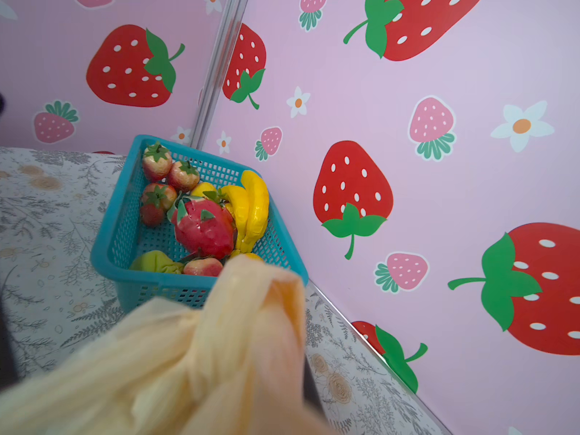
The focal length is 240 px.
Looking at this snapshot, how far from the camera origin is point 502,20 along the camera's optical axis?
344mm

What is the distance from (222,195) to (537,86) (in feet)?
1.664

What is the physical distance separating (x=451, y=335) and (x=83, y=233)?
610 mm

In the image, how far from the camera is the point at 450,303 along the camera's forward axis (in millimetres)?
413

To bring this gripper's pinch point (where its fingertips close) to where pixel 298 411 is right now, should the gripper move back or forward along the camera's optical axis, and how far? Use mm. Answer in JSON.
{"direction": "back", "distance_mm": 34}

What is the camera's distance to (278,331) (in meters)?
0.070

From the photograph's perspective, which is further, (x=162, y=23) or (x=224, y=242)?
(x=162, y=23)

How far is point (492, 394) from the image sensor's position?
15.32 inches

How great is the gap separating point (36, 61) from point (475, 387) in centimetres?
93.3

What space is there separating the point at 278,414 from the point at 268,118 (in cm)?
61.3

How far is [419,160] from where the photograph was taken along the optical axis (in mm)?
423

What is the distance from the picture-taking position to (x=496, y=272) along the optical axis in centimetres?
37.4

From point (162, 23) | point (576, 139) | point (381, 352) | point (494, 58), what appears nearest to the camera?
point (576, 139)

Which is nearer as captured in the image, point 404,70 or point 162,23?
point 404,70

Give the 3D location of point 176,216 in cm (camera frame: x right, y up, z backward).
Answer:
(-19.3, 0.2, -41.2)

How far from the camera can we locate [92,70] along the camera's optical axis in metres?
0.499

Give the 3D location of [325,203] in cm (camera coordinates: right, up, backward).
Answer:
(7.8, 2.9, -53.4)

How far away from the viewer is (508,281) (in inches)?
14.47

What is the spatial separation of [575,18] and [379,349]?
0.543 metres

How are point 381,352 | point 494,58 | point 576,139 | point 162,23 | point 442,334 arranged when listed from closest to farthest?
point 576,139
point 494,58
point 442,334
point 381,352
point 162,23

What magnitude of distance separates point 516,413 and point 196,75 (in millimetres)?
915

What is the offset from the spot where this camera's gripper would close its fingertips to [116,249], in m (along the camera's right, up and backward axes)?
(-0.197, 0.015, -0.181)

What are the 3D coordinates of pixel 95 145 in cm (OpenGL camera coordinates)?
(-47.4, 16.5, -58.5)

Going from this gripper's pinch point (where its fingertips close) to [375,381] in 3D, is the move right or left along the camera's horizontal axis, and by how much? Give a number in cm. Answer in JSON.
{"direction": "right", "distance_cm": 14.3}

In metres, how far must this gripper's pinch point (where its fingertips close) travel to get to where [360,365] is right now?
0.395

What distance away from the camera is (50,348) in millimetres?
251
